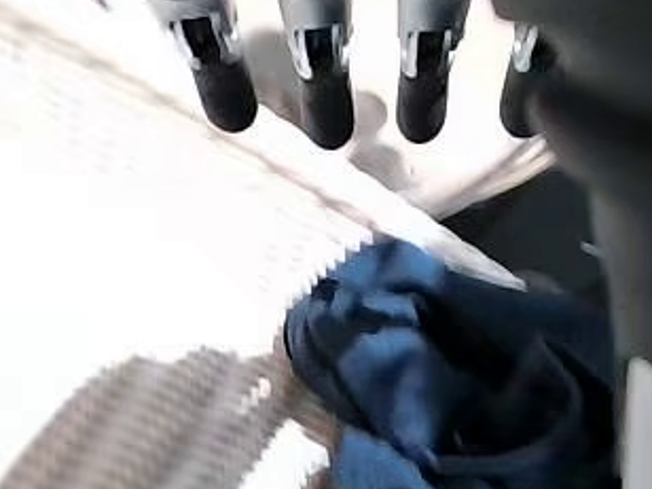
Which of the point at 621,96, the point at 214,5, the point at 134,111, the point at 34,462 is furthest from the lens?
the point at 134,111

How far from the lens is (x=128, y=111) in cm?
25.6

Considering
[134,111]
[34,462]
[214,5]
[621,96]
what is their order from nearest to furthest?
[621,96], [214,5], [34,462], [134,111]

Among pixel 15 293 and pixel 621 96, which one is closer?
pixel 621 96

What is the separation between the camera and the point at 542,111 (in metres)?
0.066

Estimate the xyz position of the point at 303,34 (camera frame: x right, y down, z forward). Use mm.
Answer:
(-5, -49, 164)

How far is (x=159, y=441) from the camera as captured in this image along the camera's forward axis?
0.730ft

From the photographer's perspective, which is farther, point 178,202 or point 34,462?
point 178,202

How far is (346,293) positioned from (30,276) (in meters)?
0.116

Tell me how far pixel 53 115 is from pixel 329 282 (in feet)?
0.418

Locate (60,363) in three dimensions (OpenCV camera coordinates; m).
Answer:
(-0.091, 0.041, 0.227)

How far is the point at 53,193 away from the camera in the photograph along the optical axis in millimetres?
266

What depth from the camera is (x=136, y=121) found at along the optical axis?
0.257m

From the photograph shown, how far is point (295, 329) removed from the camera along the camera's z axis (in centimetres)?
22.3

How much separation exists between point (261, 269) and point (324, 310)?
6.4 cm

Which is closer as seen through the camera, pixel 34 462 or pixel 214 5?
pixel 214 5

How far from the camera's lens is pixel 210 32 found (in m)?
0.150

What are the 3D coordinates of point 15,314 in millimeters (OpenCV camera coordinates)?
(-107, 25, 231)

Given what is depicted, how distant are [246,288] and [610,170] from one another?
8.65 inches

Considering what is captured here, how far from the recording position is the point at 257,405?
0.243 m

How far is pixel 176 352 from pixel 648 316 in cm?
20.2

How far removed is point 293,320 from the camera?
226 millimetres

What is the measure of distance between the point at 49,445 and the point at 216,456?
0.176 feet
